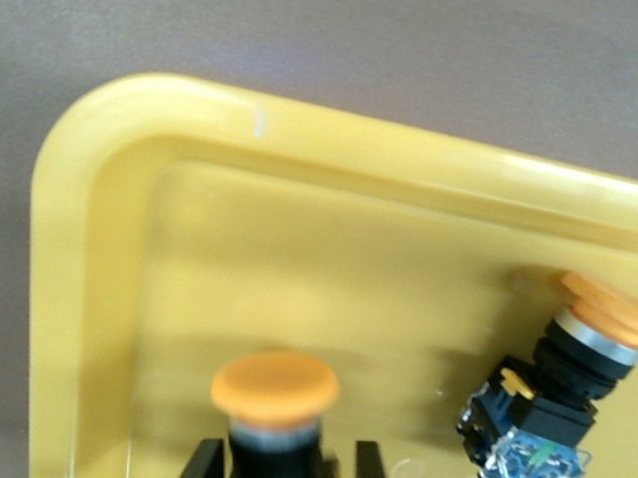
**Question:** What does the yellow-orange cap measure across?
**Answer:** 0.041 m

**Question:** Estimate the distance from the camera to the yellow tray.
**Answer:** 0.124 m

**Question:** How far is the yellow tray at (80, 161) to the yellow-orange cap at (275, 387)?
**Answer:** 0.084 m

